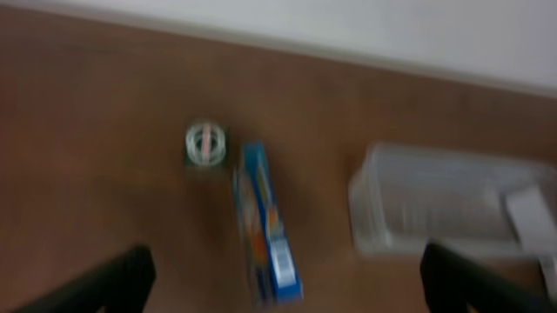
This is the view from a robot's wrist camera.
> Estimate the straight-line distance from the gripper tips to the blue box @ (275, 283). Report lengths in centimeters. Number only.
18.9
